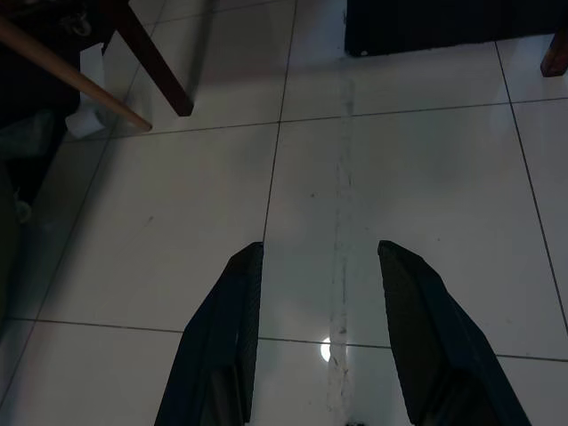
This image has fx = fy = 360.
- pixel (402, 269)/pixel (104, 146) farther from lens: pixel (104, 146)
- distance from camera to pixel (342, 130): 887 millimeters
- distance to pixel (103, 164) minus distance to pixel (175, 269): 220 millimeters
- depth reading for pixel (318, 123): 914 millimeters
- estimated depth of pixel (92, 199): 1004 millimeters
- 3D distance between pixel (103, 164) and pixel (318, 123): 639 millimeters
